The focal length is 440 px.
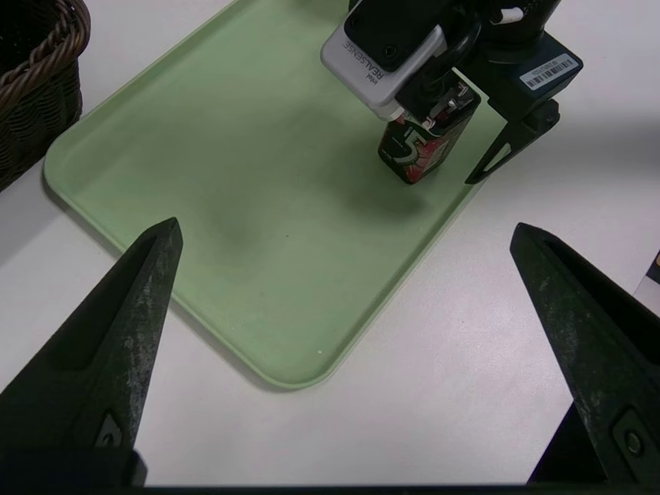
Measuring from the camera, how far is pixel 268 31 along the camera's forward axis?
1.301 ft

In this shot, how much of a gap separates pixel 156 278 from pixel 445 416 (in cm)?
25.2

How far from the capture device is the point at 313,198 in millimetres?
342

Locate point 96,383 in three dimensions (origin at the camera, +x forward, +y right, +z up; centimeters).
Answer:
(7.0, -3.8, -2.2)

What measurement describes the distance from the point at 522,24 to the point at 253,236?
0.693 ft

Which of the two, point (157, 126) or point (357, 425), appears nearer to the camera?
point (357, 425)

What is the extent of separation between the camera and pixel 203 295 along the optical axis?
30.8 centimetres

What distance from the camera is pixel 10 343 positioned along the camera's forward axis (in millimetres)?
285

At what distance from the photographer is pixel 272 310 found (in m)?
0.309

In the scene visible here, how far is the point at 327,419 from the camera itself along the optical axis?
28.9cm

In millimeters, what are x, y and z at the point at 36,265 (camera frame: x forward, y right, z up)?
(306, -210, -13)

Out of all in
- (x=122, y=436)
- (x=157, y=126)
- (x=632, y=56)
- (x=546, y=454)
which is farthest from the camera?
(x=632, y=56)

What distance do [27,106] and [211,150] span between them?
0.126 metres

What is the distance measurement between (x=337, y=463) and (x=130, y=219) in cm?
22.3

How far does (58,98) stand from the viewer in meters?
0.292

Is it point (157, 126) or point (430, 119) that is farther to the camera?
point (157, 126)

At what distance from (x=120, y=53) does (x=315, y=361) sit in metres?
0.310

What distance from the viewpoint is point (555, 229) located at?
0.356 meters

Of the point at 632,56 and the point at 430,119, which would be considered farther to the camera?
the point at 632,56

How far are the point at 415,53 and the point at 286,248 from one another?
0.169 m

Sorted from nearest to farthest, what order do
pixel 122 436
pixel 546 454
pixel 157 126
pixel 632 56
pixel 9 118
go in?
pixel 122 436
pixel 9 118
pixel 546 454
pixel 157 126
pixel 632 56

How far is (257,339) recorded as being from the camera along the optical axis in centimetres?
30.1

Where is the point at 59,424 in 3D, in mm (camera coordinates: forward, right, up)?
(63, -40, -26)
